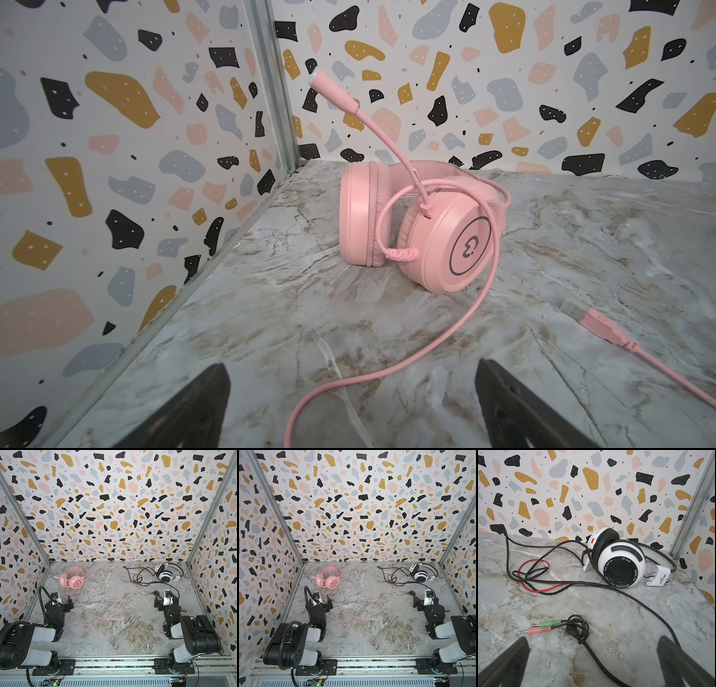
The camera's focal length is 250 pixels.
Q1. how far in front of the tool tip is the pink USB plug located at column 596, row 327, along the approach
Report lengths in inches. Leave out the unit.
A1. 3.4

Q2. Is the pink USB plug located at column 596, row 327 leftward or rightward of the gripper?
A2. right

